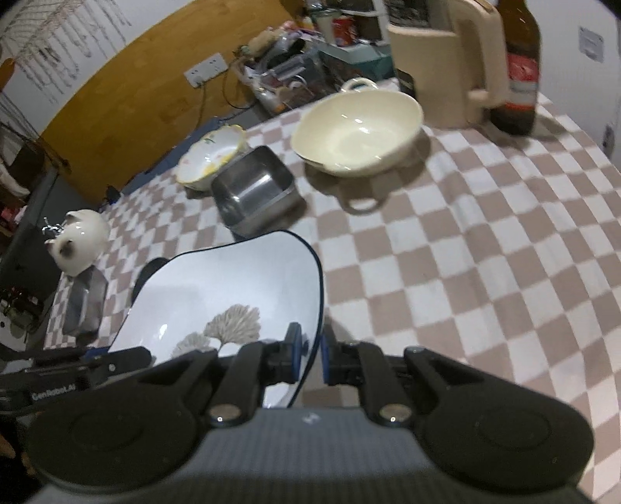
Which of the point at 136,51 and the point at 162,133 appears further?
the point at 162,133

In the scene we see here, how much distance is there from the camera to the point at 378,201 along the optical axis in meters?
0.323

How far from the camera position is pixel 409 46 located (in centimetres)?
26.6

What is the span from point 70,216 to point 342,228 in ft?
1.927

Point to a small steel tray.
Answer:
(85, 303)

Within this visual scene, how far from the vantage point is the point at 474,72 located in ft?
0.847

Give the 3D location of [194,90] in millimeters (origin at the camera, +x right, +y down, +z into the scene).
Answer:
(-487, -728, 971)

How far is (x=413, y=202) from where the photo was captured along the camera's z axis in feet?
1.000

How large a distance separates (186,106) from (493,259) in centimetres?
124.4

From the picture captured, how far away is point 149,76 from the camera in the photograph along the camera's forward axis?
84.7 centimetres

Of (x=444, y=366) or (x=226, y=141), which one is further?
(x=226, y=141)

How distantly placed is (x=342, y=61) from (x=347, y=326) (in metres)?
0.743

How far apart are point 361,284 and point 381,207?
9.8 centimetres

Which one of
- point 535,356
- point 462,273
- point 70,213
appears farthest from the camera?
point 70,213

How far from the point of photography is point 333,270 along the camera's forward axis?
11.82 inches

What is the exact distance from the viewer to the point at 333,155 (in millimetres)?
392

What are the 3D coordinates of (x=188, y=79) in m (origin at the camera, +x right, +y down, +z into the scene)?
(-0.502, -0.762, 0.925)

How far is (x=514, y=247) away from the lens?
0.770 ft
